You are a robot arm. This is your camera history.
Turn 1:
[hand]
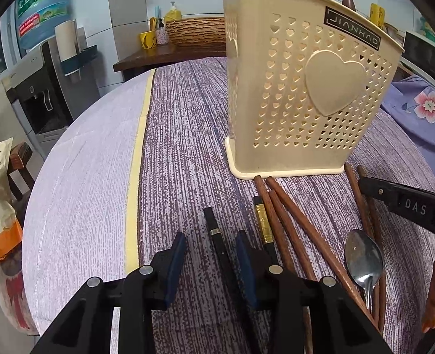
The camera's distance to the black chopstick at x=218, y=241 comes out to 121mm.
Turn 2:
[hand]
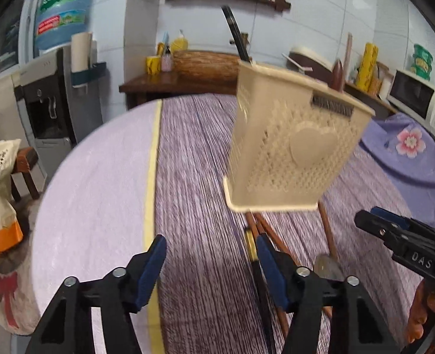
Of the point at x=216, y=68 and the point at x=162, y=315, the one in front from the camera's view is the point at x=162, y=315.
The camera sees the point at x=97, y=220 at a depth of 168mm.
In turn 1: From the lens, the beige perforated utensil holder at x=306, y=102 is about 104mm away.
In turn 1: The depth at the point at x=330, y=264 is 106mm.
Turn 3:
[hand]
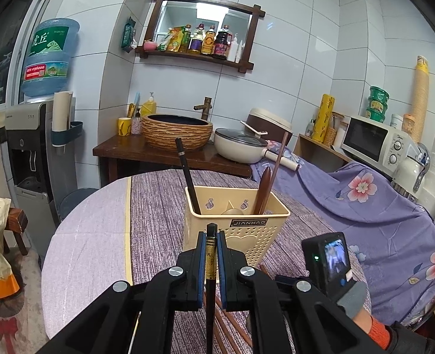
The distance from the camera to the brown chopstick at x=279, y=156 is 295mm.
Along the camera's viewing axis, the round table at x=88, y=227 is 305mm out.
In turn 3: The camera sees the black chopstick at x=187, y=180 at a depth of 243mm.
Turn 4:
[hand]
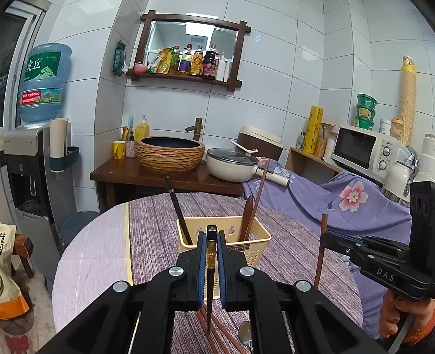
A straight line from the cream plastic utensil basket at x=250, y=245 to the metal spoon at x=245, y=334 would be 167mm long.
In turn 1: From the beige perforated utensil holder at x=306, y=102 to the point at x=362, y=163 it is 153mm.
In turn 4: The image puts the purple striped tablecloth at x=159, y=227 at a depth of 475mm.
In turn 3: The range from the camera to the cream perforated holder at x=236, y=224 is 216mm.
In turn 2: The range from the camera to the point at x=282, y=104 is 123mm.
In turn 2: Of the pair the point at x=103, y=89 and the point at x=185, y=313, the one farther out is the point at x=103, y=89.
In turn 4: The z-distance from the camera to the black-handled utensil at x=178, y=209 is 271mm.
